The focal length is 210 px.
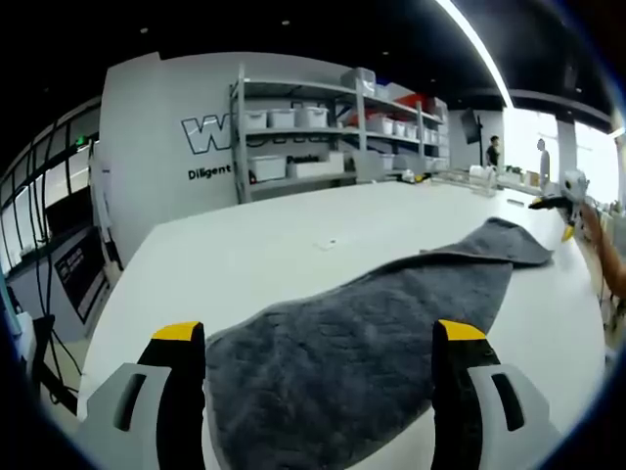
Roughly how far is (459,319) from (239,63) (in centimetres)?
312.9

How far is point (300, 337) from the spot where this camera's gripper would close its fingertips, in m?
0.08

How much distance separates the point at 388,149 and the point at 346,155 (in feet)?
4.47

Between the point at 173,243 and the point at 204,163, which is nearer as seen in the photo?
the point at 173,243

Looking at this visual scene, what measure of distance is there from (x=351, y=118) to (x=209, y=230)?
3155 millimetres

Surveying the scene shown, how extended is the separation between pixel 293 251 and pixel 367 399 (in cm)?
30.7

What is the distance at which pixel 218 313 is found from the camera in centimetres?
23.2

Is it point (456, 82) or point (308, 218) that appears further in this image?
point (456, 82)

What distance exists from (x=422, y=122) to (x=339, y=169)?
1960 millimetres

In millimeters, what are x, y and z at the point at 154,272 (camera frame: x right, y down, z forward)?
(-338, 80, 328)

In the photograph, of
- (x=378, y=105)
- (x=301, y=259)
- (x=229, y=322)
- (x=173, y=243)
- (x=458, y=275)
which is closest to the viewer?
(x=229, y=322)

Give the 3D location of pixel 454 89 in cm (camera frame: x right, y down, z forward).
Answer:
(321.3, -338.4, 317.6)

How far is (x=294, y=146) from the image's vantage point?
2.67 meters

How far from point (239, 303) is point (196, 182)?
237.9 cm

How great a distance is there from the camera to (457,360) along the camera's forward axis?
65 mm

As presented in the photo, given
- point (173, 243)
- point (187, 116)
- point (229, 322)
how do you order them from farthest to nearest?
1. point (187, 116)
2. point (173, 243)
3. point (229, 322)

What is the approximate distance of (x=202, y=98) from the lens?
182.3 cm

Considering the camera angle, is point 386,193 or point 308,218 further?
point 386,193

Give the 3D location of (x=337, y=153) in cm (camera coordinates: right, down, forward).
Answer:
(26.9, -105.7, 257.6)

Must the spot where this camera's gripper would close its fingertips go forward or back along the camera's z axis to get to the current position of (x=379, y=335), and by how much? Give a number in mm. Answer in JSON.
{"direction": "forward", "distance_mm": 61}

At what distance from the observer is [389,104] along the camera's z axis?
2.62 metres

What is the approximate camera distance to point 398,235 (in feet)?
1.44

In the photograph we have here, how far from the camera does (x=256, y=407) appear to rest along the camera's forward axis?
0.368 feet

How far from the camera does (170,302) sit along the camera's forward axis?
246 millimetres

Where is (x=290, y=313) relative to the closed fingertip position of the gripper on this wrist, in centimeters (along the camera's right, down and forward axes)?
(-2.8, 3.9, 9.6)

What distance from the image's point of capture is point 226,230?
0.55 m

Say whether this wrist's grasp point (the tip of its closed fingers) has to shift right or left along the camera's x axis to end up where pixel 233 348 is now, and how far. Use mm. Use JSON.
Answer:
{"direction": "left", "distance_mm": 81}
